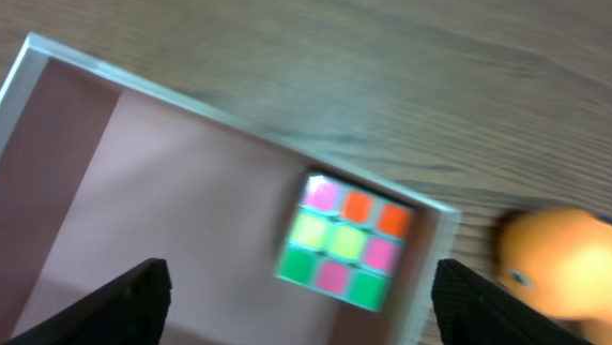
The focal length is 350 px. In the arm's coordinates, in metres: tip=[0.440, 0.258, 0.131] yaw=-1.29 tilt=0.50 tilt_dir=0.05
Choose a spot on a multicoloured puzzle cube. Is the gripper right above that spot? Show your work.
Multicoloured puzzle cube: pixel (345, 242)
Going straight down, the gripper lands at: (270, 215)
Offset right in the picture ~ 0.035 m
Offset up in the picture ~ -0.006 m
Picture right, in the arm's axes = (cos(yaw), sin(yaw)) = (cos(-1.29), sin(-1.29)) = (0.277, -0.961)
Picture up, in the arm's axes = (-sin(yaw), cos(yaw)) = (0.961, 0.277)
Move = offset right * picture right + offset up * picture up = 0.035 * (0.277, -0.961) + (-0.006) * (0.961, 0.277) = (0.004, -0.035) m
New position = tip + move = (0.440, 0.258) + (0.004, -0.035) = (0.444, 0.223) m
Distance to move = sqrt(0.004**2 + (-0.035)**2) = 0.035 m
Lined up (within 0.02 m)? 0.035 >= 0.02, so no
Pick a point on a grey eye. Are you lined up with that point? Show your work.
Grey eye: pixel (518, 276)
Going straight down, the gripper lands at: (270, 215)
Offset right in the picture ~ 0.150 m
Offset up in the picture ~ -0.034 m
Picture right, in the arm's axes = (cos(yaw), sin(yaw)) = (cos(-1.29), sin(-1.29)) = (0.277, -0.961)
Picture up, in the arm's axes = (-sin(yaw), cos(yaw)) = (0.961, 0.277)
Move = offset right * picture right + offset up * picture up = 0.150 * (0.277, -0.961) + (-0.034) * (0.961, 0.277) = (0.009, -0.154) m
New position = tip + move = (0.440, 0.258) + (0.009, -0.154) = (0.449, 0.104) m
Distance to move = sqrt(0.009**2 + (-0.154)**2) = 0.154 m
Lined up (within 0.02 m)? 0.154 >= 0.02, so no
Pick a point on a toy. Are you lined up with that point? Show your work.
Toy: pixel (568, 255)
Going straight down, the gripper lands at: (270, 215)
Offset right in the picture ~ 0.164 m
Offset up in the picture ~ -0.017 m
Picture right, in the arm's axes = (cos(yaw), sin(yaw)) = (cos(-1.29), sin(-1.29)) = (0.277, -0.961)
Picture up, in the arm's axes = (-sin(yaw), cos(yaw)) = (0.961, 0.277)
Move = offset right * picture right + offset up * picture up = 0.164 * (0.277, -0.961) + (-0.017) * (0.961, 0.277) = (0.029, -0.162) m
New position = tip + move = (0.440, 0.258) + (0.029, -0.162) = (0.469, 0.096) m
Distance to move = sqrt(0.029**2 + (-0.162)**2) = 0.165 m
Lined up (within 0.02 m)? 0.165 >= 0.02, so no
